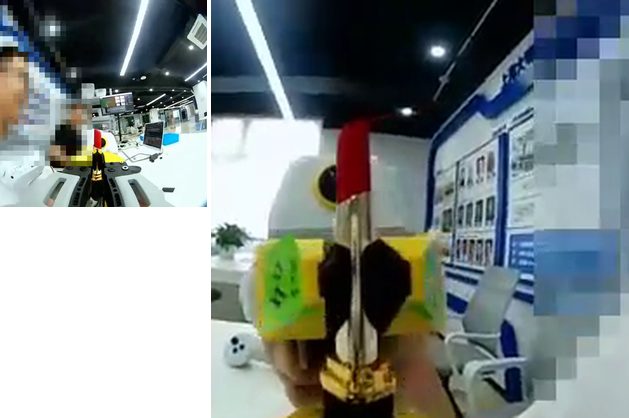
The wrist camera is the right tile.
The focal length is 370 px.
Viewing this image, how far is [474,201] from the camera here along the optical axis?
11.235 ft

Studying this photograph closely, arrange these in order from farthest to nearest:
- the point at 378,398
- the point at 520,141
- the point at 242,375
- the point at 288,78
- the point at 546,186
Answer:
1. the point at 288,78
2. the point at 520,141
3. the point at 546,186
4. the point at 242,375
5. the point at 378,398

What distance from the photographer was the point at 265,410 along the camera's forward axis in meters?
0.41

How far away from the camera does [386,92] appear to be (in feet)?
13.95

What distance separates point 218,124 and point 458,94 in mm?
3287

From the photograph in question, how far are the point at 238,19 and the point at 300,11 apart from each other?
2.024 feet

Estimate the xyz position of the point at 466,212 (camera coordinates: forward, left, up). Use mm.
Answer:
(3616, -466, -31)

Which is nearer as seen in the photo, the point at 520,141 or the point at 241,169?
the point at 520,141

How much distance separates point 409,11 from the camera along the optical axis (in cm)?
291.8

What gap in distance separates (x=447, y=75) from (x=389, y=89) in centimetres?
75.6

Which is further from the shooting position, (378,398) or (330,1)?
(330,1)

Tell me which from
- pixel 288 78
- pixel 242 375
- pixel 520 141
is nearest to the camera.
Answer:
pixel 242 375

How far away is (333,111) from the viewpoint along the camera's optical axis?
4.89m

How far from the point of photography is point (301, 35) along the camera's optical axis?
3.18 m

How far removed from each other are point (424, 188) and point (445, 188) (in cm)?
72.3

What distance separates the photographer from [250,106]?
454.1 centimetres

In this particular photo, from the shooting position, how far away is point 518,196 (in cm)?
253.9

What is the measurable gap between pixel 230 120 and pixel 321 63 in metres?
1.82

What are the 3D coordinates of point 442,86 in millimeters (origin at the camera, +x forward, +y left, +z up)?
(4201, -302, 1464)

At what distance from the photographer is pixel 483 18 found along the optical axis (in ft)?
9.45

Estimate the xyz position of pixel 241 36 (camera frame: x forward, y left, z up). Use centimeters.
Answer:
(307.8, 170.7, 178.5)

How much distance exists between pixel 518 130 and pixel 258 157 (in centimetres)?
352.7

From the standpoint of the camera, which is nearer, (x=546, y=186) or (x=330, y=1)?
(x=546, y=186)
